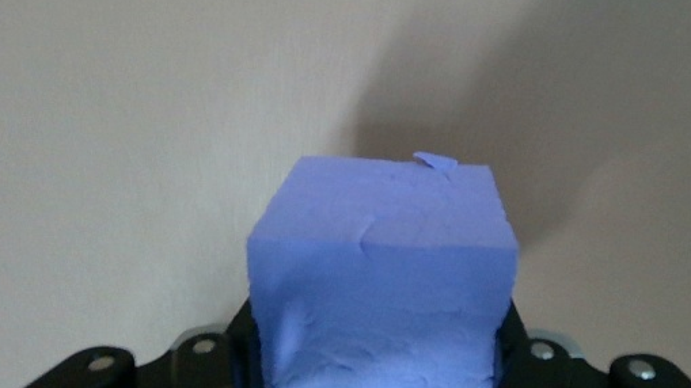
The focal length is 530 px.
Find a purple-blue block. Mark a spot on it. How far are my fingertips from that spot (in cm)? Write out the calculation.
Where the fingertips would meet: pixel (384, 315), depth ≈ 16.4 cm
Purple-blue block: pixel (383, 261), depth ≈ 11.8 cm
Ahead = object depth − fingertip depth = 11.8 − 16.4 = -4.6 cm
Right of the fingertips ≈ 0.3 cm
Down from the fingertips ≈ -3.0 cm
Distance = √(ahead² + right² + down²) = √((-4.6)² + 0.3² + (-3.0)²) = 5.5 cm
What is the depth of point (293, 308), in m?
0.12
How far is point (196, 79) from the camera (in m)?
0.21
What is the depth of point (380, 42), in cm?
20.1
